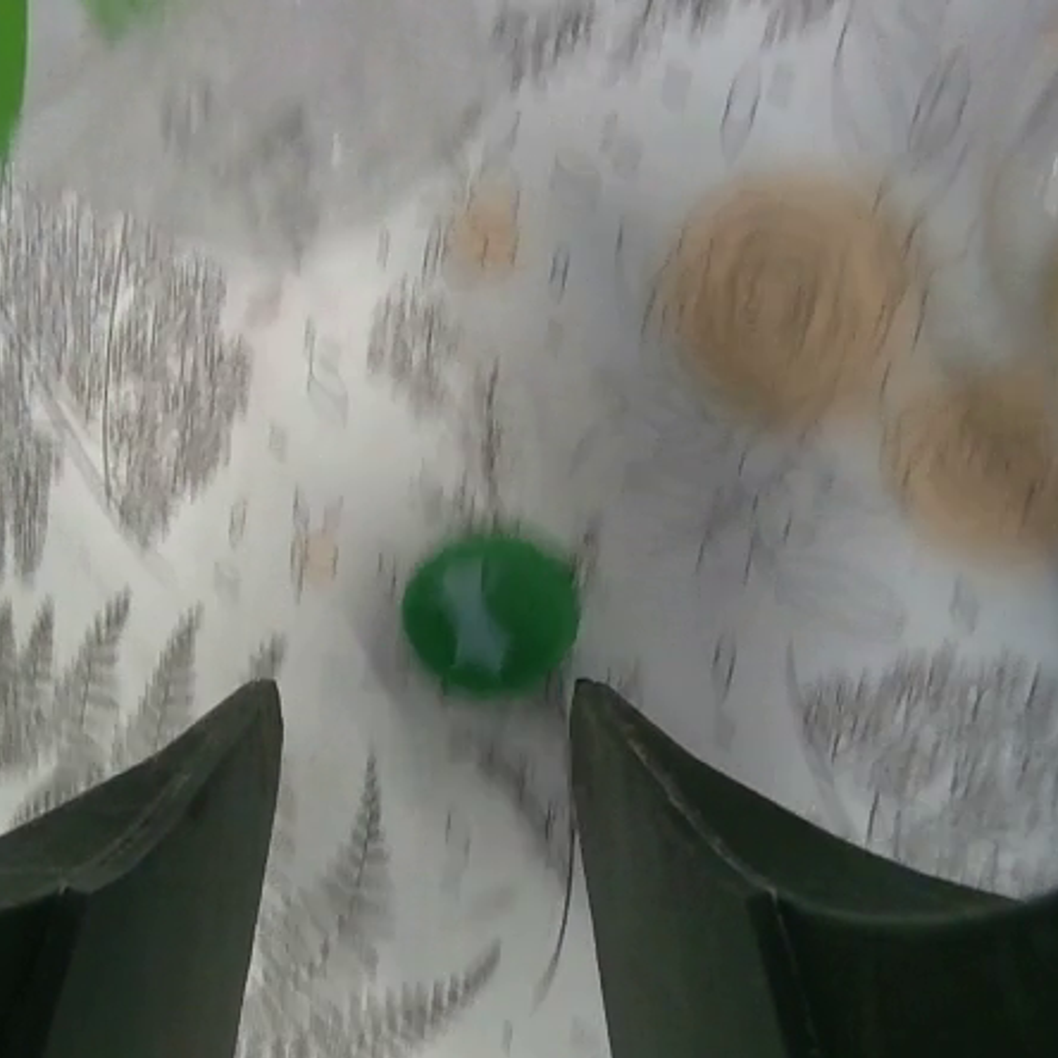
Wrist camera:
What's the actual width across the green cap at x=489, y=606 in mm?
30 millimetres
